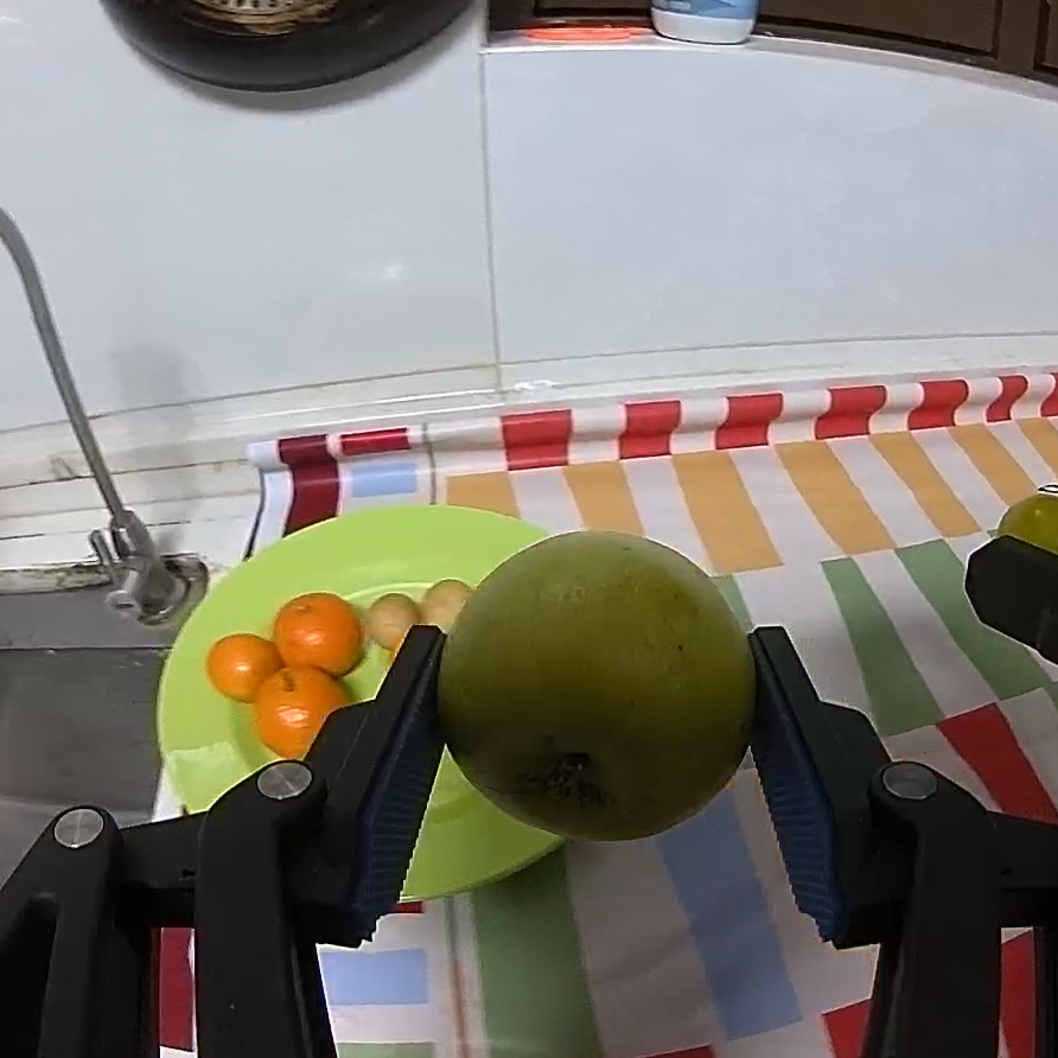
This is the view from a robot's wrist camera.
<question>will need to grip the large green fruit at (593, 676), how wide is it
A: 8 cm B: 4 cm</question>
<answer>B: 4 cm</answer>
<question>The lime-green plate — depth?
A: 76 cm B: 36 cm C: 160 cm D: 17 cm</question>
<answer>B: 36 cm</answer>
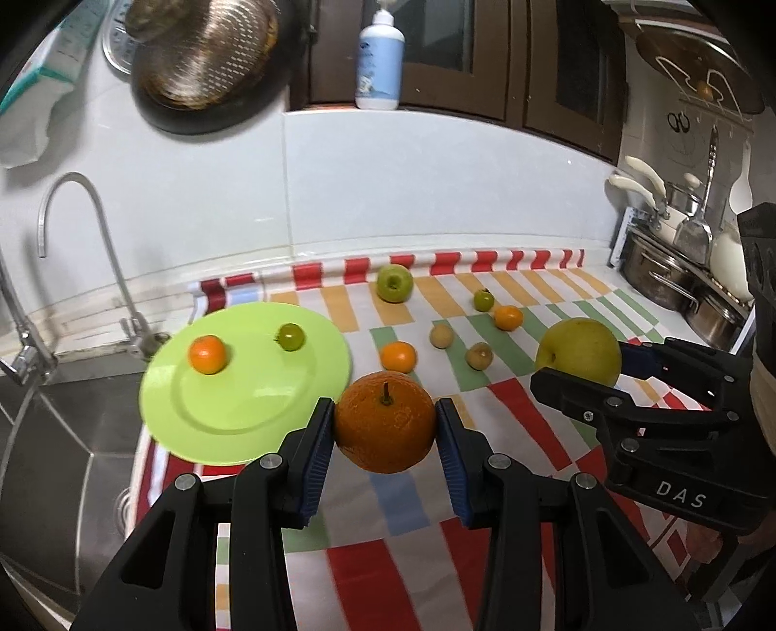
<question>will need to grip the large orange at (383, 417), how wide is it
A: 4 cm B: 2 cm</question>
<answer>A: 4 cm</answer>
<question>The lime-green plate — depth?
A: 5 cm B: 23 cm C: 11 cm D: 2 cm</question>
<answer>B: 23 cm</answer>
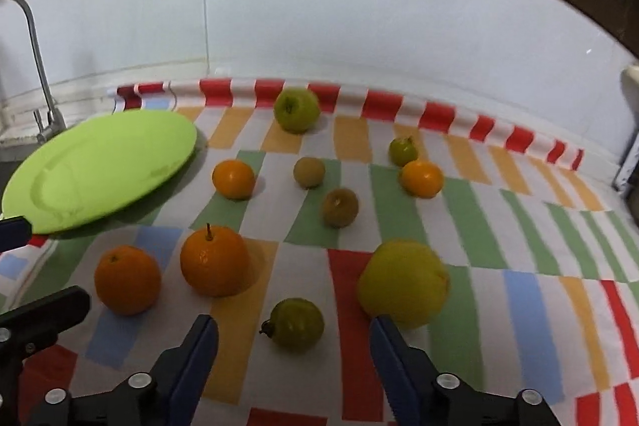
<question>The yellow-green fruit at (404, 282) — depth?
A: 6 cm B: 14 cm C: 67 cm D: 31 cm</question>
<answer>B: 14 cm</answer>
